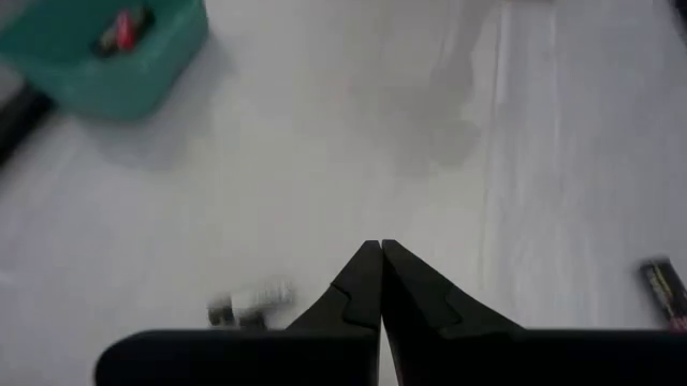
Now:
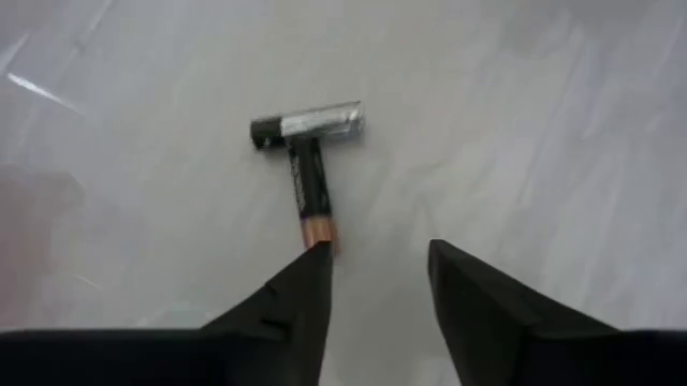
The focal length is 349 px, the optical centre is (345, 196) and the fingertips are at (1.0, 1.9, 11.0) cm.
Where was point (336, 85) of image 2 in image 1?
[269, 265]
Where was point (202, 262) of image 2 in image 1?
out of view
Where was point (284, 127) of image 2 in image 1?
[234, 307]
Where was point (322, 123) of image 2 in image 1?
[262, 300]
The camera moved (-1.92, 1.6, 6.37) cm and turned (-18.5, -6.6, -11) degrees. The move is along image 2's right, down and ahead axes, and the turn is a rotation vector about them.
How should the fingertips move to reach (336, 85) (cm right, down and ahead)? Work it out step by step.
Same point in image 1: (269, 265)
Lens distortion: small
Corrected for the turn = (269, 265) rotated by (18.5, 6.6, 11) degrees = (310, 140)
Shift in y = 140 - 85 = 55 px
Pixels from centre = 140 - 196 = -56 px
Depth = (focal length * move down - pixels from centre * move ahead) / shift = (349 * 1.6 - (-56) * 6.37) / 55 = (558.4 - (-356.72)) / 55 = 915.12 / 55 = 16.6 cm
Right of the camera = (x - centre x) * depth / focal length = (336 - 345) * 16.6 / 349 = -0.4 cm
Down from the camera = (y - centre y) * depth / focal length = (85 - 196) * 16.6 / 349 = -5.3 cm
From the fingertips = (right, down, depth) - fingertips = (-0.4, -5.3, 16.6) - (1.0, 1.9, 11.0) = (-1.4, -7.2, 5.6) cm
Would the fingertips close on that exact spot? no
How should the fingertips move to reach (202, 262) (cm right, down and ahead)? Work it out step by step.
Same point in image 1: out of view, so can't triangulate
Estimated depth ≈ 15.8 cm
Right of the camera = (x - centre x) * depth / focal length = (202 - 345) * 15.8 / 349 = -6.5 cm
Down from the camera = (y - centre y) * depth / focal length = (262 - 196) * 15.8 / 349 = 3.0 cm
From the fingertips = (right, down, depth) - fingertips = (-6.5, 3.0, 15.8) - (1.0, 1.9, 11.0) = (-7.5, 1.1, 4.8) cm
Would the fingertips close on that exact spot? no
